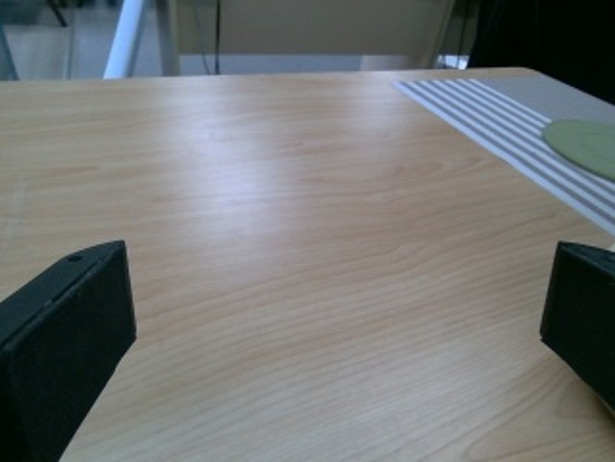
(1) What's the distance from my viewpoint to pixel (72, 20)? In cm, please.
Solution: 268.1 cm.
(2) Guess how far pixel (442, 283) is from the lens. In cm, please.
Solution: 26.7 cm.
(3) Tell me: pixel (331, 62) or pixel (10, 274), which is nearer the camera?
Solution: Pixel (10, 274).
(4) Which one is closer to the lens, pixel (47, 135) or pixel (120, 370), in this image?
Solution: Pixel (120, 370).
